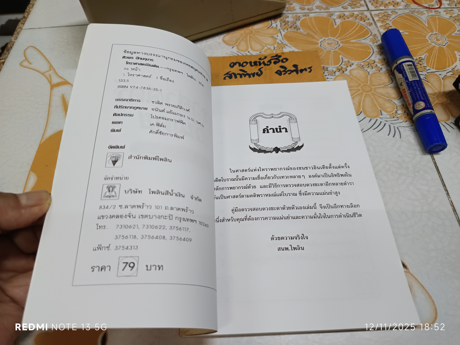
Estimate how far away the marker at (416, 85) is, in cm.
29.2
